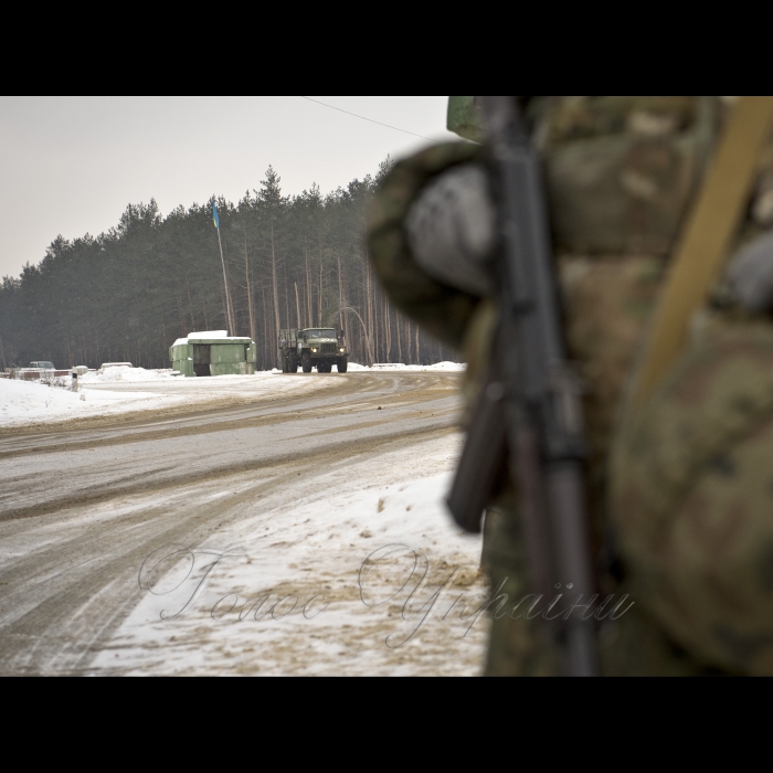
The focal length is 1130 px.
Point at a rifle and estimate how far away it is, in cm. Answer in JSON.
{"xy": [528, 396], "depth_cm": 146.2}
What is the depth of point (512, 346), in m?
1.464
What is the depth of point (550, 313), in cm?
146.0
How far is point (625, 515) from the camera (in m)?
1.450
